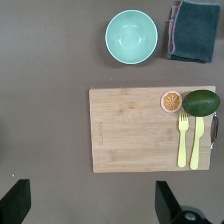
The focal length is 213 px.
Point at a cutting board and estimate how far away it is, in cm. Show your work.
Location: (140, 129)
Edges: (91, 130), (216, 127)
Span in pixels = √((216 − 91)² + (130 − 127)²) = 125 px
True span ≈ 34.1 cm
Depth = focal length × true span ÷ span in pixels = 213 × 34.1 ÷ 125 = 58.1 cm
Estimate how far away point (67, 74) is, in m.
0.561
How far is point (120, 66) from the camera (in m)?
0.554
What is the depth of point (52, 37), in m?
0.541
